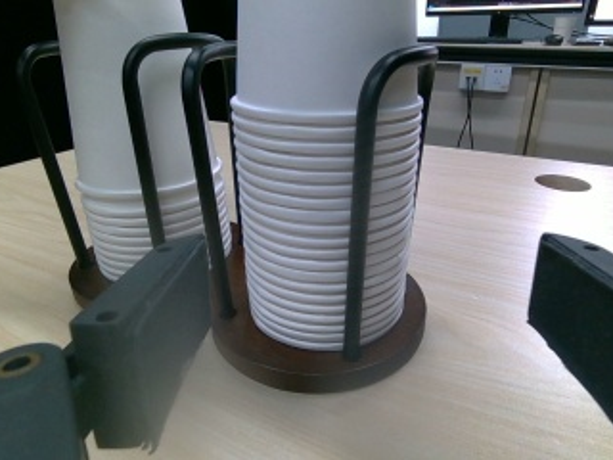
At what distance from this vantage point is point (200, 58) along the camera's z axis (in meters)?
0.159

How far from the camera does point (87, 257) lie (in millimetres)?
245

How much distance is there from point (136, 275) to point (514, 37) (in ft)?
6.675

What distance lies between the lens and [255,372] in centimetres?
17.4

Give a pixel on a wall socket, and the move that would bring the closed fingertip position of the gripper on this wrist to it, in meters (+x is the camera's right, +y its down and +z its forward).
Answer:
(487, 79), offset (0.624, -0.539, 1.314)

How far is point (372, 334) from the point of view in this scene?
0.580ft

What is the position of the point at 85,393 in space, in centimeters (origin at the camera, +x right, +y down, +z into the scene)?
(-3.5, 2.6, 6.8)

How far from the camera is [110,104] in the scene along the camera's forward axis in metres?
0.194

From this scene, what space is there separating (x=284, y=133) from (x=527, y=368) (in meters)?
0.144

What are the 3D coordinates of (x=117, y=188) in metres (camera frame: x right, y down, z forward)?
(-0.091, -0.020, 0.207)

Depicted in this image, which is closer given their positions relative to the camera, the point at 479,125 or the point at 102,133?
the point at 102,133

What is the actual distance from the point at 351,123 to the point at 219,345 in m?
0.115

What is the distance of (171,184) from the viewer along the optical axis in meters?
0.208

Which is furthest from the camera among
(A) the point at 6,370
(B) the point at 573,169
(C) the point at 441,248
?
(B) the point at 573,169

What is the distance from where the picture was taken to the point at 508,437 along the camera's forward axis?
146 millimetres

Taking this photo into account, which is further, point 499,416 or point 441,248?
point 441,248

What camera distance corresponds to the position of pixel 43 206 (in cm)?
36.5

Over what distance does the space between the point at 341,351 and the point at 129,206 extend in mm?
123
